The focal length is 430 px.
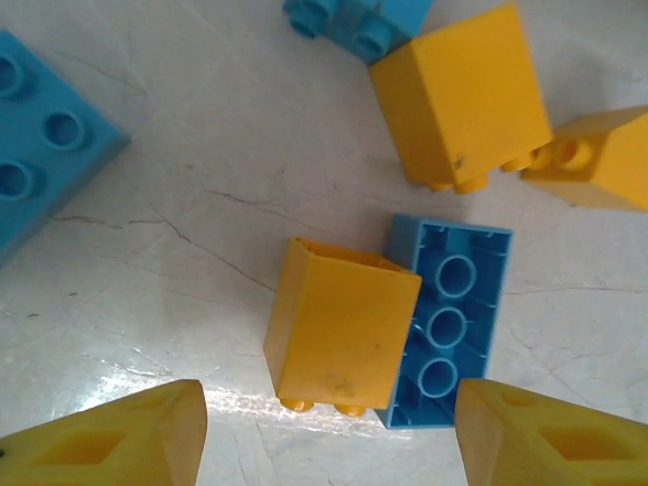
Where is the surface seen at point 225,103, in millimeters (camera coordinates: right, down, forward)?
(-29, -41, 126)

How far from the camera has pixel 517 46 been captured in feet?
0.365

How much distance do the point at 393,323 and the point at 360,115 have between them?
66 millimetres

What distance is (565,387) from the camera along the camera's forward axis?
17.4 cm

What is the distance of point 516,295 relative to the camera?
0.528ft

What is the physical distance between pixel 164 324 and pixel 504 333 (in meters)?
0.121

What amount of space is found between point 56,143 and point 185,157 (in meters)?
0.035

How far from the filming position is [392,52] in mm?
115

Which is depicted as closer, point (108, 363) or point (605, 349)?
point (108, 363)

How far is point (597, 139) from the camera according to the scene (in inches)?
4.93

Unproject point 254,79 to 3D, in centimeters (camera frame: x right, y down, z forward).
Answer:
(-2.1, -4.8, 12.7)

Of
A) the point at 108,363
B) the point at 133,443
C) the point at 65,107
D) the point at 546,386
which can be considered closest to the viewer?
the point at 133,443

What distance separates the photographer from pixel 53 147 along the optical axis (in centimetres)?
9.5

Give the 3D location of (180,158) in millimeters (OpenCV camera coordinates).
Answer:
(-42, -25, 125)

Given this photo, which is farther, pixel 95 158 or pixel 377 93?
pixel 377 93

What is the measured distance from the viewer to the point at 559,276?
0.164 metres

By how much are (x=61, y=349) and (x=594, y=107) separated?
0.644 ft

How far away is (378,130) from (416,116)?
0.021 metres

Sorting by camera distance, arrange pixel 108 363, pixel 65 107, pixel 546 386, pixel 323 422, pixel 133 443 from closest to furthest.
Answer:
1. pixel 133 443
2. pixel 65 107
3. pixel 108 363
4. pixel 323 422
5. pixel 546 386

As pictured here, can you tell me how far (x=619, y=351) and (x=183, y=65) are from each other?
0.197 meters

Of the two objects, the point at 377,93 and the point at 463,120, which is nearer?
the point at 463,120

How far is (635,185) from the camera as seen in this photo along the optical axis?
12.8cm

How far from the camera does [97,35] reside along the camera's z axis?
115 millimetres
